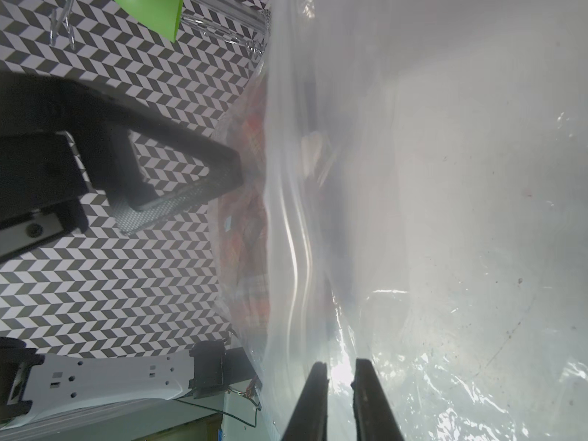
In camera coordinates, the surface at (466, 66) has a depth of 0.151 m.
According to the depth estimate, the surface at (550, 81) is 0.116 m from the camera.
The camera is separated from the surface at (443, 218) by 0.157 m.
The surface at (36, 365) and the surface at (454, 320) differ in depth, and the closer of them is the surface at (454, 320).
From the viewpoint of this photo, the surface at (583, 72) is 0.106 m away.
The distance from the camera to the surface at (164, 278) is 0.683 m.
